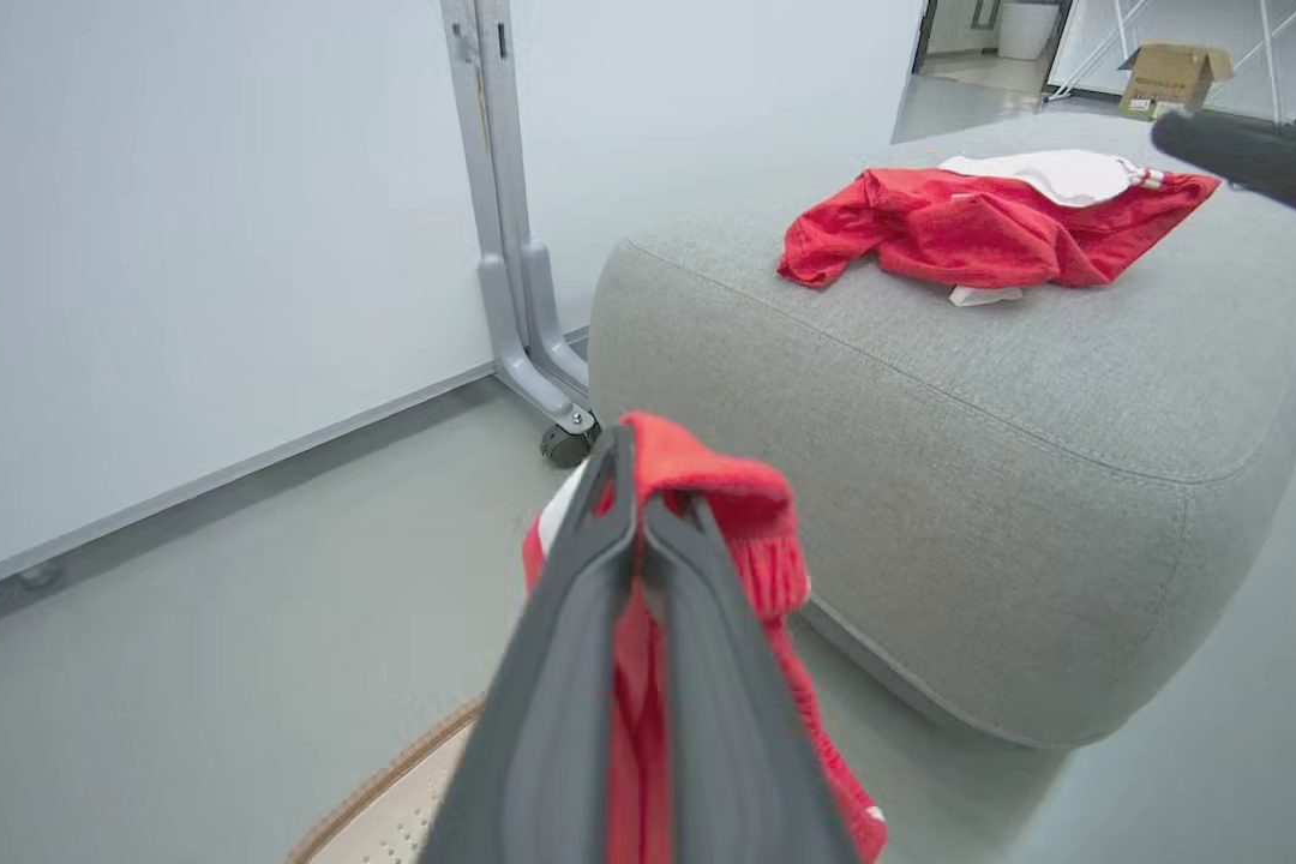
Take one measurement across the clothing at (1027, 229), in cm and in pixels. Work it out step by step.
Real span: about 27.1 cm
Edges: (790, 227), (1169, 231)
Apparent span = sqrt((1169 - 790)^2 + (231 - 227)^2) = 379 px
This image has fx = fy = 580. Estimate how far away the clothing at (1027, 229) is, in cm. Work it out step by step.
Depth = focal length * real span / apparent span = 580 * 27.1 / 379 = 41.5 cm
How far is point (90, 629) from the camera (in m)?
0.618
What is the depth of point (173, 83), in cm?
51.0
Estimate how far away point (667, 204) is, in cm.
95.4
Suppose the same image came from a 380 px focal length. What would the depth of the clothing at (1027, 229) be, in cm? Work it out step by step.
Depth = focal length * real span / apparent span = 380 * 27.1 / 379 = 27.2 cm
